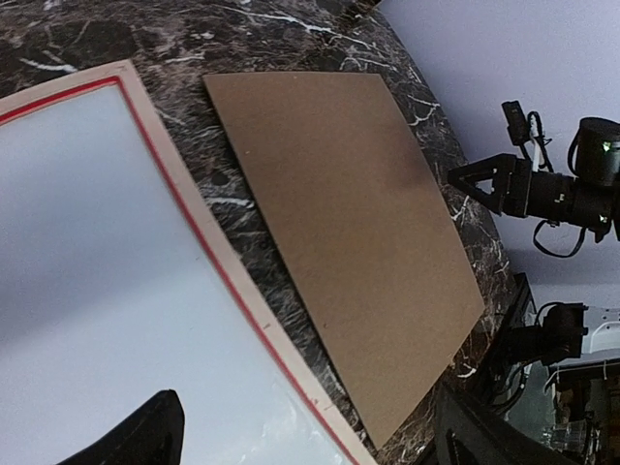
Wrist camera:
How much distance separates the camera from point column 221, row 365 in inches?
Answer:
around 9.0 in
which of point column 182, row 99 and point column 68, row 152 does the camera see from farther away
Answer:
point column 182, row 99
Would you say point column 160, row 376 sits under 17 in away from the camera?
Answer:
yes
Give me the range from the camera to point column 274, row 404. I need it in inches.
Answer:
around 9.5 in
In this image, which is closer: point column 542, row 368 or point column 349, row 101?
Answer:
point column 349, row 101
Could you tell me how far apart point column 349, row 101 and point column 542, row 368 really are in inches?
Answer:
around 28.3 in
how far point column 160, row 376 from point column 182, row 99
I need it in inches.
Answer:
around 9.0 in
